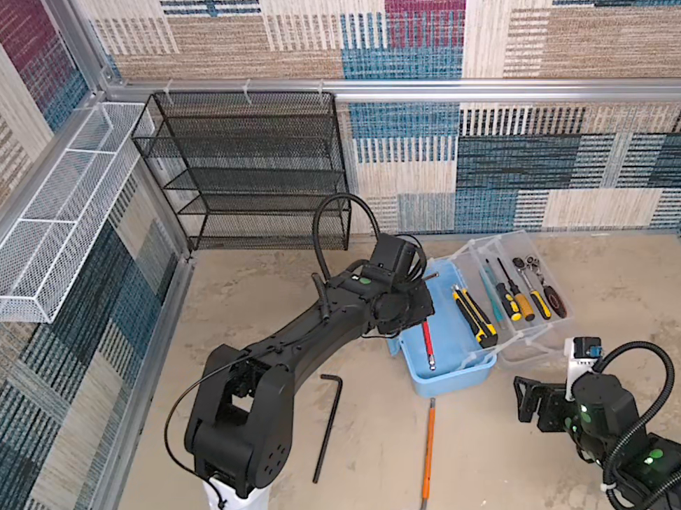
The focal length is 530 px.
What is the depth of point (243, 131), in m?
1.054
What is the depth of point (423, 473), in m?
0.881
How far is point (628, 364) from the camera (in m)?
1.018
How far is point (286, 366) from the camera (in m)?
0.545
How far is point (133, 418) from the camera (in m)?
1.008
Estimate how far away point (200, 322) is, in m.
1.098
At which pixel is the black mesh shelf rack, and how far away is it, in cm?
(239, 169), 112.6 cm
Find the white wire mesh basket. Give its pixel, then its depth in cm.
(33, 266), 72.7 cm
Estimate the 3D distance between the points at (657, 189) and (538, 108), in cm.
36.2
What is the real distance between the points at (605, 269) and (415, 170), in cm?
47.3
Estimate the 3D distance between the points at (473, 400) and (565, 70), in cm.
62.5
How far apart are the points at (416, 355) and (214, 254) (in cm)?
58.5
